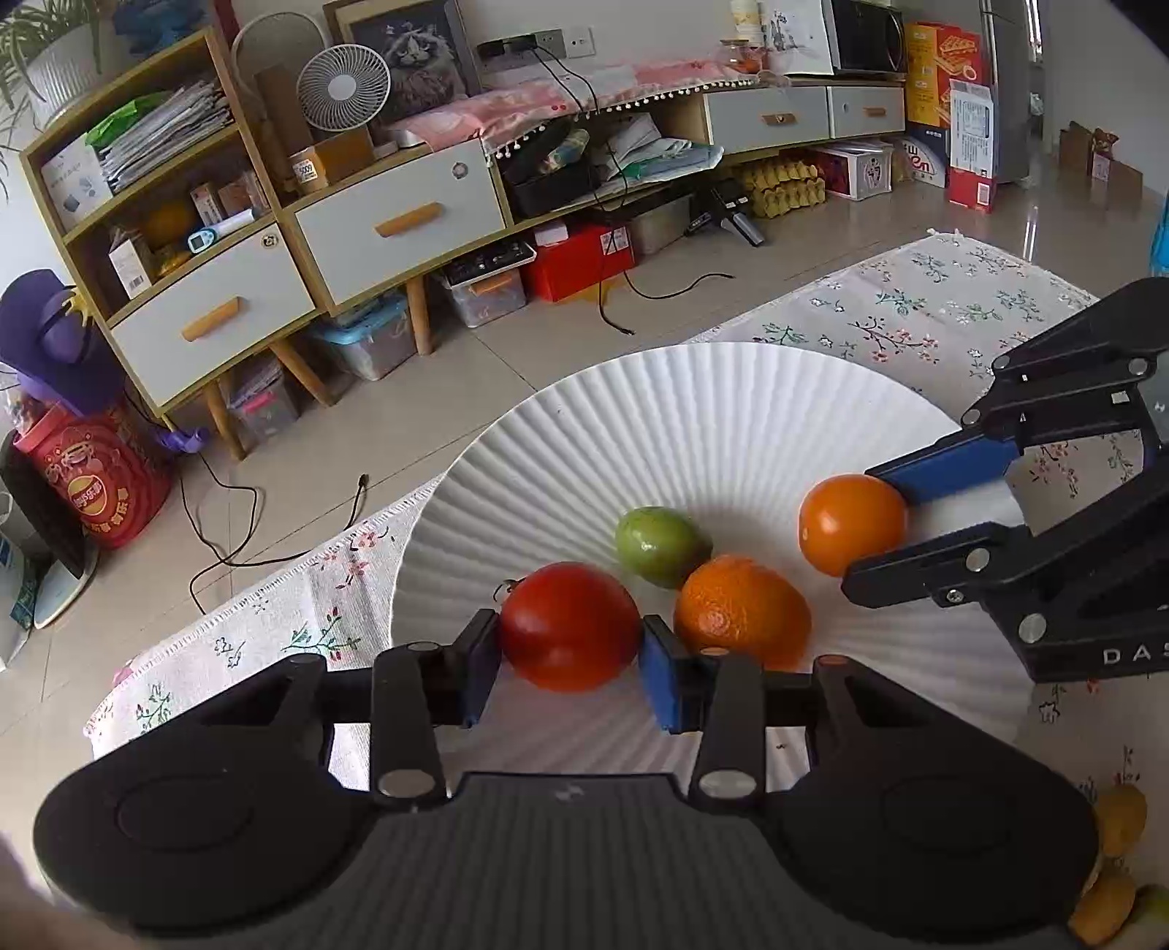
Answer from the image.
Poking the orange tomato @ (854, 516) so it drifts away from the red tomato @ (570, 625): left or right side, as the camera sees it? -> left
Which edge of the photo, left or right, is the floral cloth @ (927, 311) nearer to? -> right
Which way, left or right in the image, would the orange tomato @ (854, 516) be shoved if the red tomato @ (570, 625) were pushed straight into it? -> right
